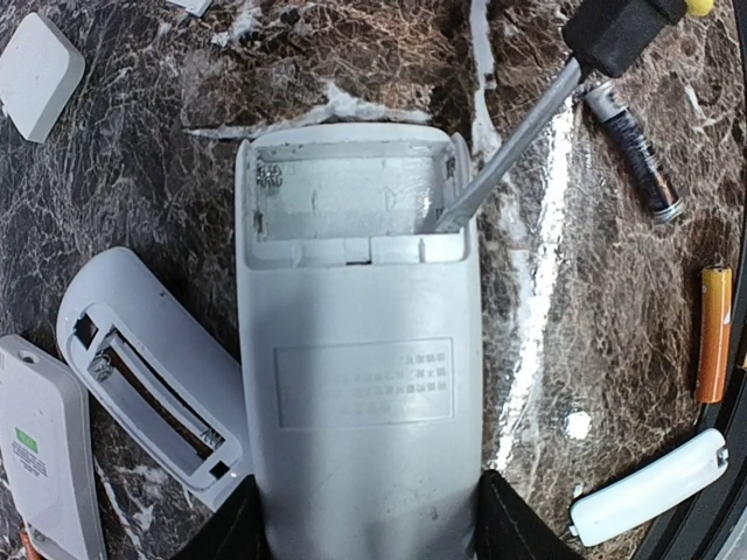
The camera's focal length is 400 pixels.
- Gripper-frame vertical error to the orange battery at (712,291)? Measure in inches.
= 1.9 up
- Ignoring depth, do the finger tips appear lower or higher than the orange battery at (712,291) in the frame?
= lower
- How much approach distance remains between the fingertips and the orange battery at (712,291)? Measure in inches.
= 0.6
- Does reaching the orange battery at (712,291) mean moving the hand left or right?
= right
